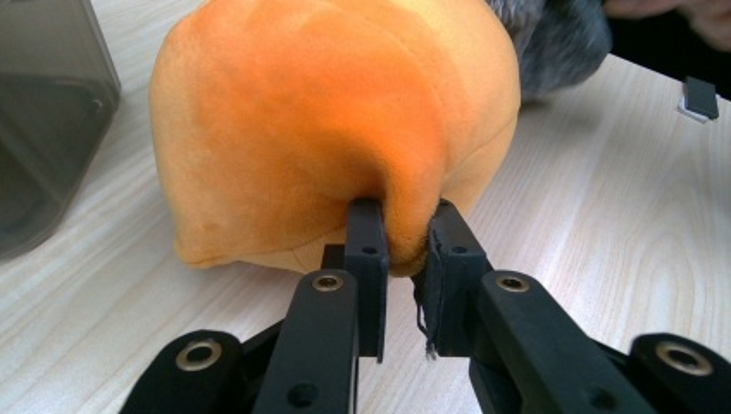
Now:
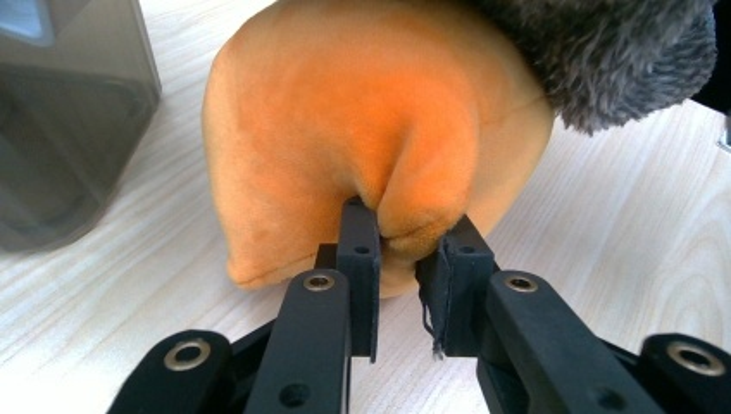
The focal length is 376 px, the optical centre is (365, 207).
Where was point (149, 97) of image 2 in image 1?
[108, 96]
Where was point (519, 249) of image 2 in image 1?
[497, 220]
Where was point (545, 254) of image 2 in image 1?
[522, 224]
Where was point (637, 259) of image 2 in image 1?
[610, 222]
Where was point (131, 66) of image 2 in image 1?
[85, 62]
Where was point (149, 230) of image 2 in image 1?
[116, 230]
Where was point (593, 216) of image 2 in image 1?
[566, 184]
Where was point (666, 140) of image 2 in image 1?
[629, 108]
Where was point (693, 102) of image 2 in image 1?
[652, 71]
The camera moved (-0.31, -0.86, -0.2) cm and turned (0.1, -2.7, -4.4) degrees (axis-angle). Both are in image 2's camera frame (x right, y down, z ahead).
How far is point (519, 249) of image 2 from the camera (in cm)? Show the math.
Match in image 1: (497, 220)
Lens distortion: small
With the camera's turn undone = (497, 220) rotated by (-0.1, 2.7, 4.4) degrees = (516, 232)
Disparity in y = 232 − 249 = -17 px
Pixels from centre = 232 − 207 = 25 px
Depth = (focal length × move down − pixels from centre × move ahead) ÷ disparity = (376 × (-0.86) − 25 × (-0.2)) ÷ (-17) = (-323.36 − (-5)) ÷ (-17) = -318.36 ÷ (-17) = 18.7 cm
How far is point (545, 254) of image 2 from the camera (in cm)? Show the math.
Match in image 1: (522, 224)
Lens distortion: small
With the camera's turn undone = (522, 224) rotated by (-0.1, 2.7, 4.4) degrees = (541, 238)
Disparity in y = 238 − 254 = -16 px
Pixels from centre = 238 − 207 = 31 px
Depth = (focal length × move down − pixels from centre × move ahead) ÷ disparity = (376 × (-0.86) − 31 × (-0.2)) ÷ (-16) = (-323.36 − (-6.2)) ÷ (-16) = -317.16 ÷ (-16) = 19.8 cm
